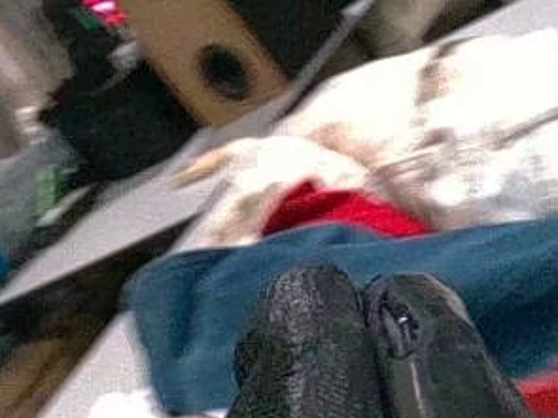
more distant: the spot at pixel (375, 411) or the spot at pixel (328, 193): The spot at pixel (328, 193)
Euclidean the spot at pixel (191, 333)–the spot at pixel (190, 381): 0.031 m
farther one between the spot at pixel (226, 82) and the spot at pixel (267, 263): The spot at pixel (226, 82)
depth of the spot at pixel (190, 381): 0.437 m
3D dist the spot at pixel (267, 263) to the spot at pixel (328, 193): 0.112 m
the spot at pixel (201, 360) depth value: 0.432 m
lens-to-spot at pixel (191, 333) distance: 0.456 m
